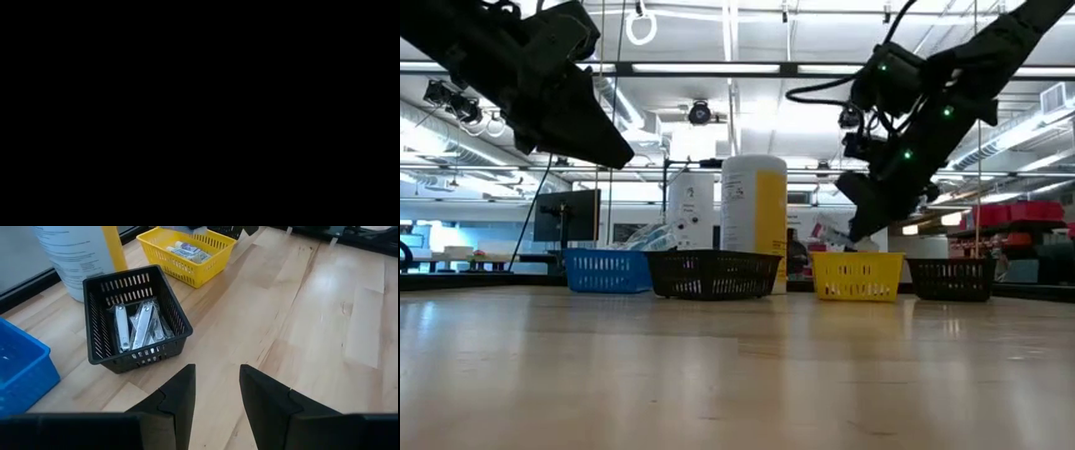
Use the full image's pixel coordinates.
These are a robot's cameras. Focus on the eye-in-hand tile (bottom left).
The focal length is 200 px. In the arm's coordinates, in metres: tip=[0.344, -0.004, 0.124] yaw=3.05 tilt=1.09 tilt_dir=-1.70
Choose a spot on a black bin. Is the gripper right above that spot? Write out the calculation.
Black bin: pixel (100, 295)
Spot straight below the gripper: (202, 444)
Offset right in the image: about -0.155 m
Offset up in the image: about 0.194 m
Image right, in the arm's axes = (cos(yaw), sin(yaw)) = (cos(3.05), sin(3.05)) = (-0.996, 0.091)
Image up, in the arm's axes = (-sin(yaw), cos(yaw)) = (-0.091, -0.996)
Move = offset right * image right + offset up * image up = -0.155 * (-0.996, 0.091) + 0.194 * (-0.091, -0.996) = (0.137, -0.207) m
Target = tip + move = (0.344, -0.004) + (0.137, -0.207) = (0.481, -0.211) m
Distance to move = sqrt(0.137^2 + (-0.207)^2) = 0.248 m
Lined up (within 0.02 m)? 0.248 >= 0.02, so no
